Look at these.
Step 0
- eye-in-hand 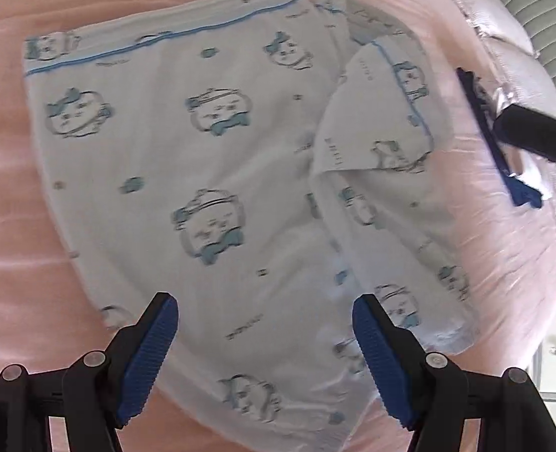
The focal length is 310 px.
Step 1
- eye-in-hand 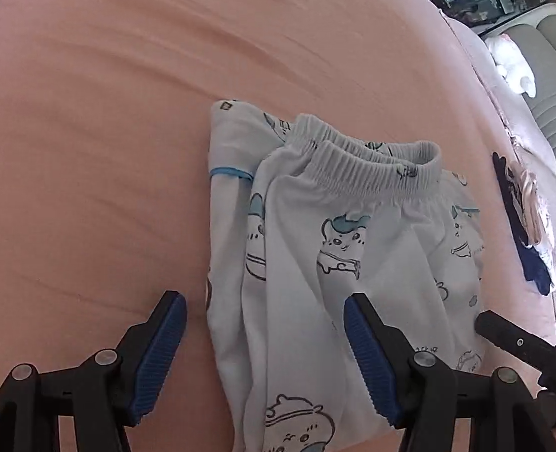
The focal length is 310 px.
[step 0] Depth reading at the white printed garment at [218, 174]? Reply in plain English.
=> It's roughly 16.8 cm from the lens.
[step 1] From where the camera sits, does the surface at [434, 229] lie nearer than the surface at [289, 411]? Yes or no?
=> No.
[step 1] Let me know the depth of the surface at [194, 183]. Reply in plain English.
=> Close to 13.8 cm.
